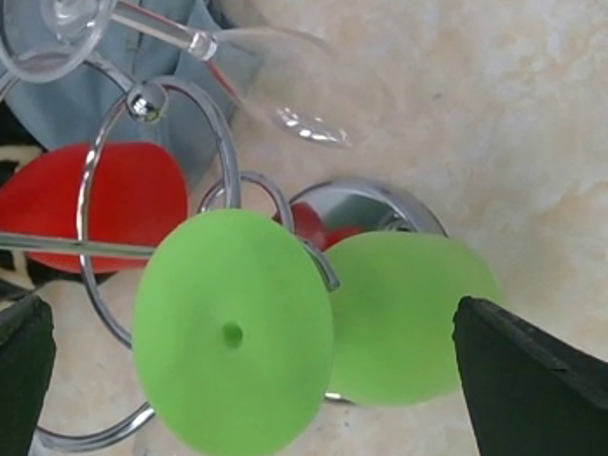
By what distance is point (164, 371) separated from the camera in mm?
217

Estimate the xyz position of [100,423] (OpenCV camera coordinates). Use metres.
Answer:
(-0.170, 0.164, 0.565)

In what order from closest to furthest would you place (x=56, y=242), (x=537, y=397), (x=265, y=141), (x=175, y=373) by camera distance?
(x=537, y=397) < (x=175, y=373) < (x=56, y=242) < (x=265, y=141)

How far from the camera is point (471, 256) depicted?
0.321 metres

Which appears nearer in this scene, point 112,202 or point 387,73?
point 112,202

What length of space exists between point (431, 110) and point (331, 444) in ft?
0.745

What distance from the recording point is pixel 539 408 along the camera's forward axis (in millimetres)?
108

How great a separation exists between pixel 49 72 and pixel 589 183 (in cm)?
29.3

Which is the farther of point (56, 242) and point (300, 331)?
point (56, 242)

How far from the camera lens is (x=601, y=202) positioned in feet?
1.251

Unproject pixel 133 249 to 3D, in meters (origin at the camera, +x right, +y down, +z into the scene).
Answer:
(-0.069, 0.009, 0.274)

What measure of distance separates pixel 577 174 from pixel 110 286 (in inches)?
14.73

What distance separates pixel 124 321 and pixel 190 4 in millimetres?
258

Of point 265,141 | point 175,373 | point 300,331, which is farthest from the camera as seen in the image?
point 265,141

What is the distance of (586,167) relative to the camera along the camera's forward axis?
1.271 feet

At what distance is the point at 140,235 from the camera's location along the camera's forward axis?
15.33 inches

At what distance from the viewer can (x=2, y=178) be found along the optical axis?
1.693 feet

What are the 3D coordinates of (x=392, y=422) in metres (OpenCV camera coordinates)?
(0.055, 0.122, 0.432)

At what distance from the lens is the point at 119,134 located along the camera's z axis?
529 mm

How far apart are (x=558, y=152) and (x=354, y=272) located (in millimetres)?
195

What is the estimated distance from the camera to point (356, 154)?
463mm

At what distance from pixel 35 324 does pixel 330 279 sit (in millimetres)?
84

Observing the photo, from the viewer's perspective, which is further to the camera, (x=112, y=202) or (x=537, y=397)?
(x=112, y=202)
